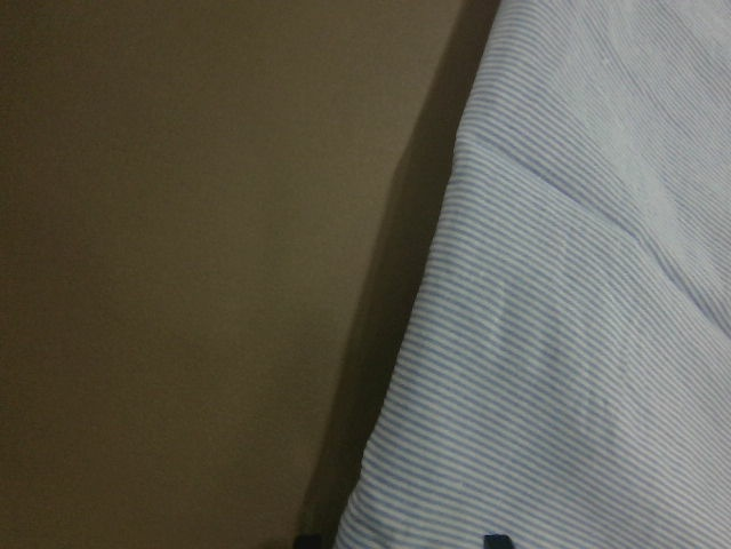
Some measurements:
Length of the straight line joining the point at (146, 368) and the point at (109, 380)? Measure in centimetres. 0.9
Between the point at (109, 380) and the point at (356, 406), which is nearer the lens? point at (109, 380)
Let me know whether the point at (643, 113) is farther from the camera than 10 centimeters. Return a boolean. True
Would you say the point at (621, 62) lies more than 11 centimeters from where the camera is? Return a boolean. True
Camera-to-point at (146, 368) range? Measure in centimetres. 14.1
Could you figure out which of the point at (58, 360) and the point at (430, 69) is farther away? point at (430, 69)
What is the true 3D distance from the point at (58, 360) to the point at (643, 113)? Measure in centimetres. 22.8
